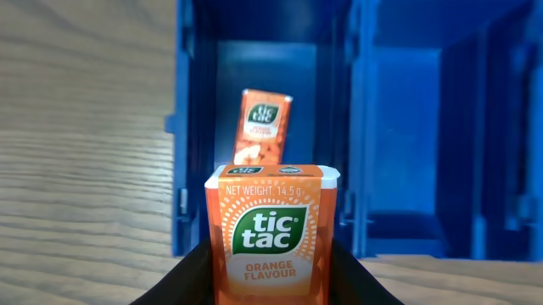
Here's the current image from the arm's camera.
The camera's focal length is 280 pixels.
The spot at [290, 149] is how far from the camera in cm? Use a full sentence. The scene depth at the spot at [290, 149] is 22.5cm.
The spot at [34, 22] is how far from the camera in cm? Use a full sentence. The scene depth at the spot at [34, 22] is 22.2cm.
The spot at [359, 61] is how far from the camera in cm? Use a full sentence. The scene depth at the spot at [359, 61] is 14.7cm.
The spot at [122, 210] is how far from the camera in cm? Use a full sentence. The scene depth at the spot at [122, 210] is 22.3cm.
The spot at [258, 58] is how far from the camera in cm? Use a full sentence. The scene depth at the spot at [258, 58] is 22.5cm.
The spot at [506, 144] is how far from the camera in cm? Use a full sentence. The scene depth at the spot at [506, 144] is 16.0cm.
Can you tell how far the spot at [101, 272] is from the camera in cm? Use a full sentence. The depth of the spot at [101, 272] is 22.3cm.
